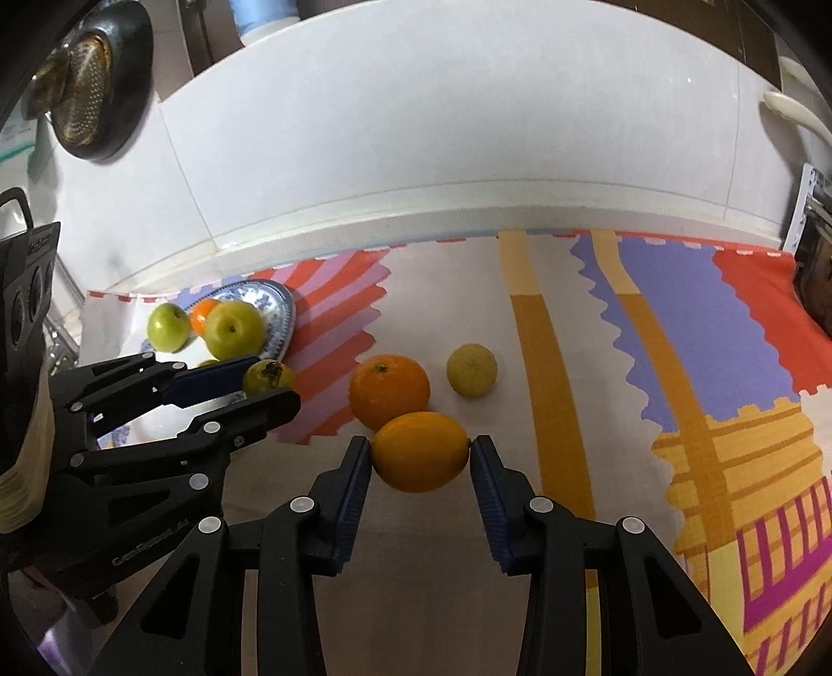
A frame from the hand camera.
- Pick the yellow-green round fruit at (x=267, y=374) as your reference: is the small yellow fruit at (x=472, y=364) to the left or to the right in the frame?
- right
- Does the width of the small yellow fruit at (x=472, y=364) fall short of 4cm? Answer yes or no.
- yes
